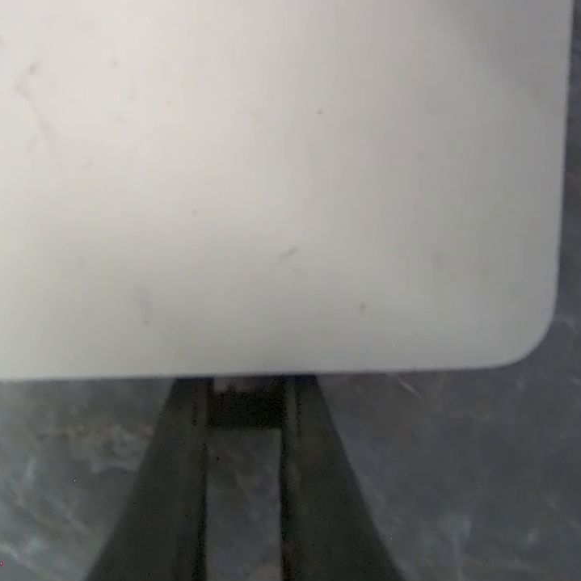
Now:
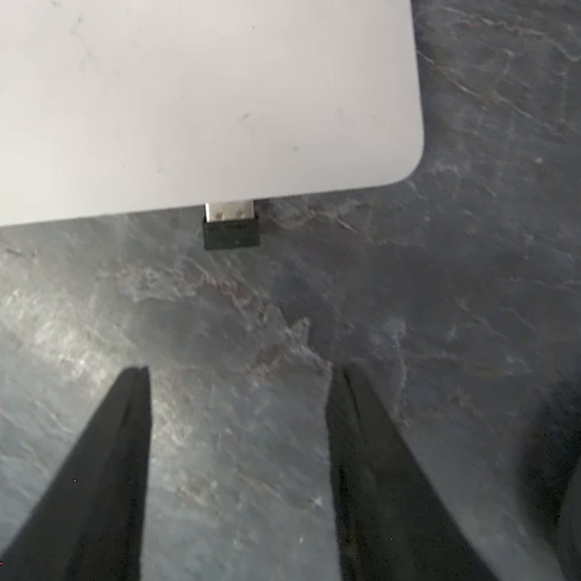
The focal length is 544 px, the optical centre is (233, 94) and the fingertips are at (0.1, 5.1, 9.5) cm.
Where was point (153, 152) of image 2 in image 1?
[138, 293]
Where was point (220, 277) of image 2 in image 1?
[220, 446]
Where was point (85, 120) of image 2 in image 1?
[31, 234]
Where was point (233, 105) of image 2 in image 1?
[273, 234]
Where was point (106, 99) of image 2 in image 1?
[67, 205]
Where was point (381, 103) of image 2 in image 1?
[502, 250]
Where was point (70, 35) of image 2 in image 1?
[14, 95]
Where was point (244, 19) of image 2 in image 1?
[303, 93]
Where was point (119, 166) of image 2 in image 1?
[81, 310]
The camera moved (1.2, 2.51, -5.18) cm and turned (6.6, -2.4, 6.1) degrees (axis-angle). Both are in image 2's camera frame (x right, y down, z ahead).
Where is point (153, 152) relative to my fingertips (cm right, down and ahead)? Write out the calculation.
Match in image 1: (138, 293)
Lens distortion: small
With the camera's turn undone = (138, 293) rotated by (-6.6, 2.4, -6.1) degrees = (183, 374)
Disparity in y = 374 - 152 = 222 px
Pixels from centre = 374 - 94 = 280 px
Depth = (focal length * move down - pixels from centre * move ahead) / disparity = (544 * 2.51 - 280 * (-5.18)) / 222 = (1365.44 - (-1450.4)) / 222 = 2815.84 / 222 = 12.7 cm
Right of the camera = (x - centre x) * depth / focal length = (153 - 233) * 12.7 / 544 = -1.9 cm
Down from the camera = (y - centre y) * depth / focal length = (152 - 94) * 12.7 / 544 = 1.4 cm
Offset = (right, down, depth) - fingertips = (-1.9, 1.4, 12.7) - (0.1, 5.1, 9.5) = (-2.0, -3.7, 3.2) cm
Between the fingers? no
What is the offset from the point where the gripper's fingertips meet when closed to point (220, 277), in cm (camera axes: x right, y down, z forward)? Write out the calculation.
Match in image 1: (220, 446)
Lens distortion: small
With the camera's turn undone = (220, 446) rotated by (-6.6, 2.4, -6.1) degrees = (287, 541)
Disparity in y = 541 - 277 = 264 px
Pixels from centre = 541 - 94 = 447 px
Depth = (focal length * move down - pixels from centre * move ahead) / disparity = (544 * 2.51 - 447 * (-5.18)) / 264 = (1365.44 - (-2315.46)) / 264 = 3680.9 / 264 = 13.9 cm
Right of the camera: about -0.4 cm
Down from the camera: about 4.4 cm
Offset = (right, down, depth) - fingertips = (-0.4, 4.4, 13.9) - (0.1, 5.1, 9.5) = (-0.5, -0.7, 4.4) cm
Between the fingers? no
